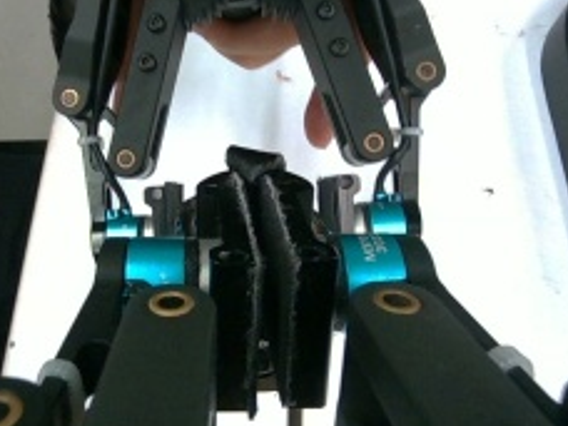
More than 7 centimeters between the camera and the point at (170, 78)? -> yes
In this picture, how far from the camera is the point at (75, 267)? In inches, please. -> 11.5 inches
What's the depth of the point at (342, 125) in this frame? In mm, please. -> 146 millimeters
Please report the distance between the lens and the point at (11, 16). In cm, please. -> 123.8 centimeters
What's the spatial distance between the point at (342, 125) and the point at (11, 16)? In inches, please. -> 54.0 inches
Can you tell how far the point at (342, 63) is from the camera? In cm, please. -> 14.5 centimeters
